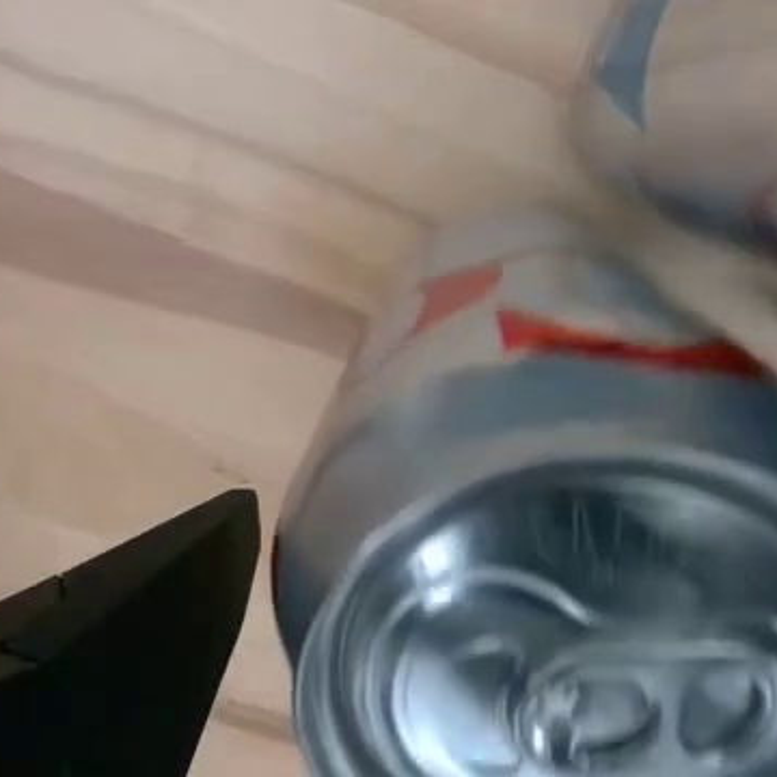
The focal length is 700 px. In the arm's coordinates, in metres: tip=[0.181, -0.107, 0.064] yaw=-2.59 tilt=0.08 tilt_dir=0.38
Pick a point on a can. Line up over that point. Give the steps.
Can: at (583, 601)
Going straight down, the gripper lands at: (513, 511)
Offset right in the picture: about 0.006 m
Offset up in the picture: about 0.012 m (as if seen from straight overhead; perspective puts the point's pixel below the landing spot)
Picture right, in the arm's axes = (cos(yaw), sin(yaw)) = (cos(-2.59), sin(-2.59)) = (-0.852, -0.524)
Picture up, in the arm's axes = (-sin(yaw), cos(yaw)) = (0.524, -0.852)
Move = offset right * picture right + offset up * picture up = 0.006 * (-0.852, -0.524) + 0.012 * (0.524, -0.852) = (0.001, -0.013) m
New position = tip + move = (0.181, -0.107) + (0.001, -0.013) = (0.182, -0.120) m
Distance to move = sqrt(0.001^2 + (-0.013)^2) = 0.013 m
Lined up before moving (within 0.02 m)? 0.013 < 0.02, so yes
